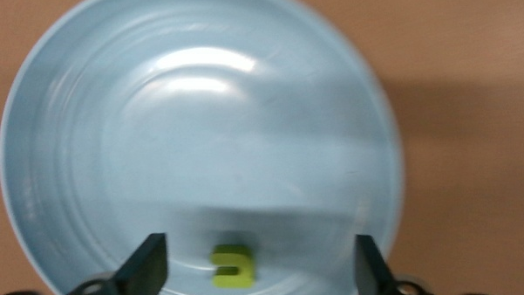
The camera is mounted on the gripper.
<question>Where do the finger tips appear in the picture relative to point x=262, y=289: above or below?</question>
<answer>Above</answer>
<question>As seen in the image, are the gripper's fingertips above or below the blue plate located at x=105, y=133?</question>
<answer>Below</answer>
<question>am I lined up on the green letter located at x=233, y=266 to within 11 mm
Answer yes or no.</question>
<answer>No</answer>
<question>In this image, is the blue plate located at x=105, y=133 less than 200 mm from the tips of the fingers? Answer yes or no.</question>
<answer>Yes</answer>
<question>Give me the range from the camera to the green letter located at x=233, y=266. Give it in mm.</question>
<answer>189</answer>
